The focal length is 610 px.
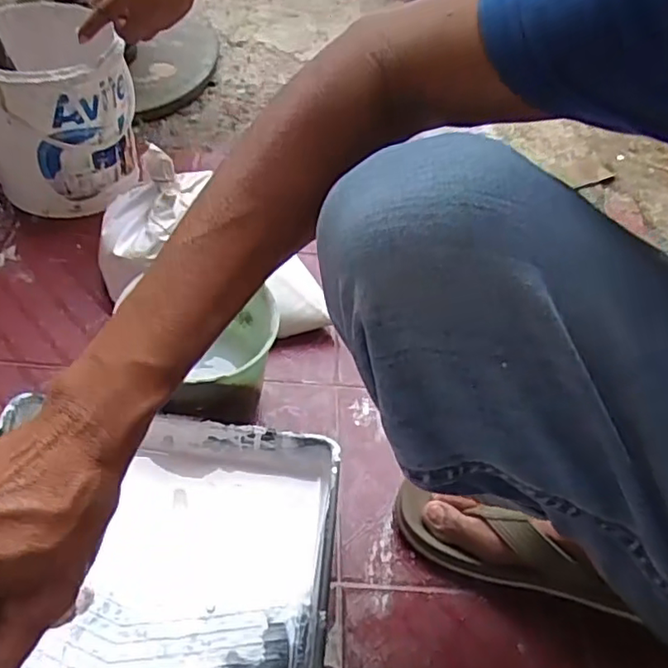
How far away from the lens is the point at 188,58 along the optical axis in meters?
1.044

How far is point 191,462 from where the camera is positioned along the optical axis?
1.728 ft

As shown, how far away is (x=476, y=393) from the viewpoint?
24.2cm

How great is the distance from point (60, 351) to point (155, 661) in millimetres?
339

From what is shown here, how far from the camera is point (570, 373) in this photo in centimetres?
23.2

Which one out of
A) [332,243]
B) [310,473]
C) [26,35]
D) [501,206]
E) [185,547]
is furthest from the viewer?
[26,35]

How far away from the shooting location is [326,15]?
1.330m

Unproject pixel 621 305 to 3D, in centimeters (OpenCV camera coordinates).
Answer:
(11.1, -1.1, 24.0)

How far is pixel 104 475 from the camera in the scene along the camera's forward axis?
0.250m

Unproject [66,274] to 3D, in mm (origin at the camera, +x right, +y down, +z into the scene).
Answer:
(-317, -71, 705)

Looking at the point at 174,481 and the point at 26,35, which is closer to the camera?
the point at 174,481

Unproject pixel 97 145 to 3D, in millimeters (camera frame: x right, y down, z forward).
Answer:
(-278, -221, 698)

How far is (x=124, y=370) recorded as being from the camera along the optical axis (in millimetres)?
256

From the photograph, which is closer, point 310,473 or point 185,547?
point 185,547

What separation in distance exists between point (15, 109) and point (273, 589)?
0.552 metres

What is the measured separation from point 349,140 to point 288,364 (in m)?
0.387

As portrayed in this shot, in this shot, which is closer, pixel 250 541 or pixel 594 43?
pixel 594 43

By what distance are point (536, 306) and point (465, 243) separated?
0.035 meters

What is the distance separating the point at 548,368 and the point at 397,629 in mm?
344

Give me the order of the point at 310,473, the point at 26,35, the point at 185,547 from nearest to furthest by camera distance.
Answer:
1. the point at 185,547
2. the point at 310,473
3. the point at 26,35

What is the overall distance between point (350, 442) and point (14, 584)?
1.306 feet

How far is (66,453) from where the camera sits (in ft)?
0.798

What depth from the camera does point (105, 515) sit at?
9.95 inches
